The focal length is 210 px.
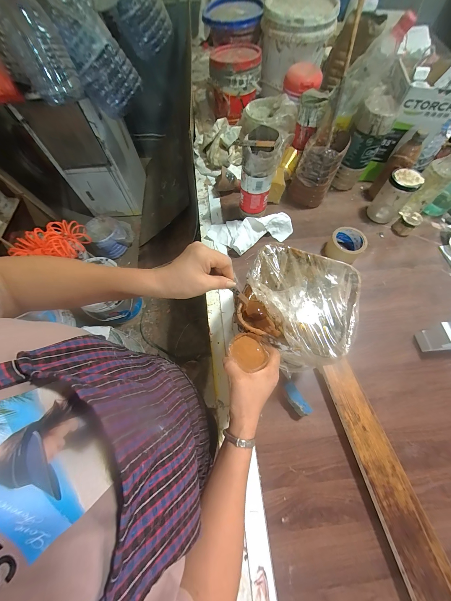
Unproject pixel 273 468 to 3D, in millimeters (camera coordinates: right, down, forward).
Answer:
(98, 342, 429)

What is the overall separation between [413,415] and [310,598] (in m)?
0.386

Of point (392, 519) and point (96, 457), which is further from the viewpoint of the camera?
point (392, 519)

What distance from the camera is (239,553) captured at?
254 mm

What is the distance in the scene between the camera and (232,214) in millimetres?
685

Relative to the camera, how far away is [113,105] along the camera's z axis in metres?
1.035

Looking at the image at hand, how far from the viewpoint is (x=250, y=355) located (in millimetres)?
359

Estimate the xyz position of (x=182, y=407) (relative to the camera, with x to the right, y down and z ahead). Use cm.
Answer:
(-6.4, 15.7, 31.0)

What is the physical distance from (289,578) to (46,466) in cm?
47.5

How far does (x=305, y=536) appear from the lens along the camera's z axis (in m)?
0.387

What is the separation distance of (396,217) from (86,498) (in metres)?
0.941

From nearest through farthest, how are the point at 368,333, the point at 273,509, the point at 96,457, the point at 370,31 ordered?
1. the point at 96,457
2. the point at 273,509
3. the point at 368,333
4. the point at 370,31

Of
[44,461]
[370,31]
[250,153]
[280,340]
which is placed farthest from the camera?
[370,31]

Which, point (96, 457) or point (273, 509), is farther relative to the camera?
point (273, 509)

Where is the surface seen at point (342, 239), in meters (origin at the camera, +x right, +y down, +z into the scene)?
(0.357, -0.186, 0.643)

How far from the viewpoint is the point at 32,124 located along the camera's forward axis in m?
1.237

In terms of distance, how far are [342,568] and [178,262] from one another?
603 mm

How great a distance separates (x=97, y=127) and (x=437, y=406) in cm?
193.1

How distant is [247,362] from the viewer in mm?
352

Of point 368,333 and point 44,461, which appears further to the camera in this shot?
point 368,333

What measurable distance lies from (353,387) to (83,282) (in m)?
0.550

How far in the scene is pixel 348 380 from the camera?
0.465 m

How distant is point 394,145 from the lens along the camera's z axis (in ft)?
2.154
